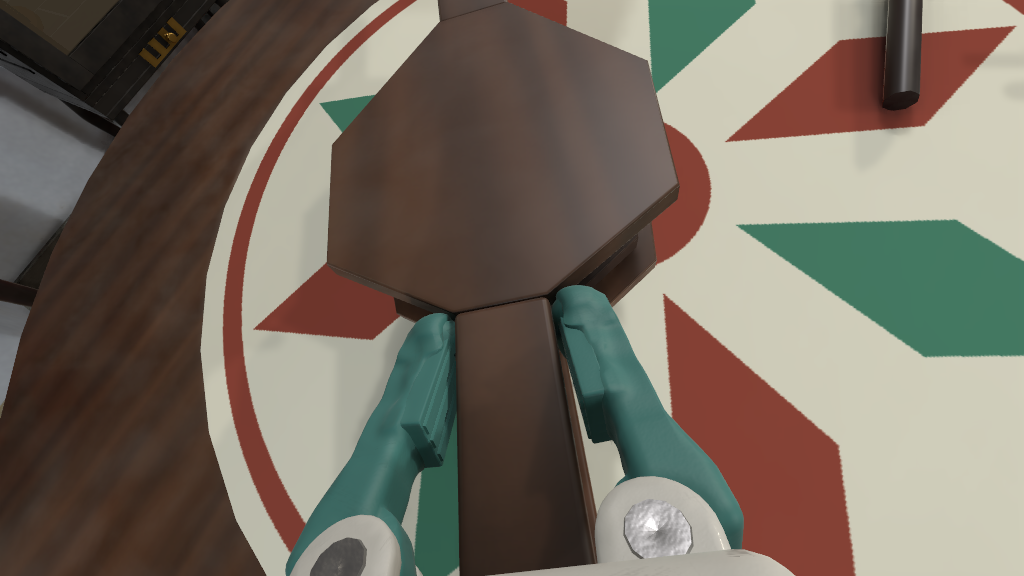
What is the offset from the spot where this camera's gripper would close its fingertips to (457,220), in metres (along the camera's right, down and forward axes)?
(-0.018, -0.036, 0.012)

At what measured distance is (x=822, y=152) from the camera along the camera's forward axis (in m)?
0.236

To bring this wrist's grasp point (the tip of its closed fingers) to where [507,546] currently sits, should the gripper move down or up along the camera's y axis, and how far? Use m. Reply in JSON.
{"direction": "down", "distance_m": 0.039}

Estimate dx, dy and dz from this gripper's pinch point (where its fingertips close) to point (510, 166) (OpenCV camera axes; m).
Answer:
(0.000, -0.058, 0.021)

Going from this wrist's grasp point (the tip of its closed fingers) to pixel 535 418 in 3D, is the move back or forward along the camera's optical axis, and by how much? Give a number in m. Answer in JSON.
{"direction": "back", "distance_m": 0.028}

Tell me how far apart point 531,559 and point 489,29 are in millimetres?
225

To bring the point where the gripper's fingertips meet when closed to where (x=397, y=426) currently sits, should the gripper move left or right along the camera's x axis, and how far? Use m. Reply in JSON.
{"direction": "left", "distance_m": 0.025}

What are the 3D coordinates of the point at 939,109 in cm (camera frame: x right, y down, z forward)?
(24.8, -10.4, 23.0)

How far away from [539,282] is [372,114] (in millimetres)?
128

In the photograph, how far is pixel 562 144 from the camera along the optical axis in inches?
5.66

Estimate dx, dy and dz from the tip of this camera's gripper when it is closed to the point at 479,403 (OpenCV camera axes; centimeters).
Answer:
(-0.8, 1.5, -2.3)

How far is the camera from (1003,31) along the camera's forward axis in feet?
0.784

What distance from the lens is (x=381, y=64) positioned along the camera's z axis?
0.340 meters

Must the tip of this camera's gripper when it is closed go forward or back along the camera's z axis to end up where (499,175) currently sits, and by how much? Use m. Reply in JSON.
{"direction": "forward", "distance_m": 0.020}

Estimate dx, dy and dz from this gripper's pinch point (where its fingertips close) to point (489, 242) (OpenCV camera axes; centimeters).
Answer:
(-0.7, -2.8, 0.4)

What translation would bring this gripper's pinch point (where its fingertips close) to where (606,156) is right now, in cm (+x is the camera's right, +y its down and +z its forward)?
(3.3, -5.8, 1.3)

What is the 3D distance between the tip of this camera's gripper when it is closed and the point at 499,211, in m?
0.041

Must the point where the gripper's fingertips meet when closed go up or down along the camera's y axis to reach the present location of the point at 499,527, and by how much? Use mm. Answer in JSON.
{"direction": "down", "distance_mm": 37}

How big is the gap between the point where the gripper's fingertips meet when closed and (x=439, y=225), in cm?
4.4

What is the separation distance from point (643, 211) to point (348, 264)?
98 millimetres
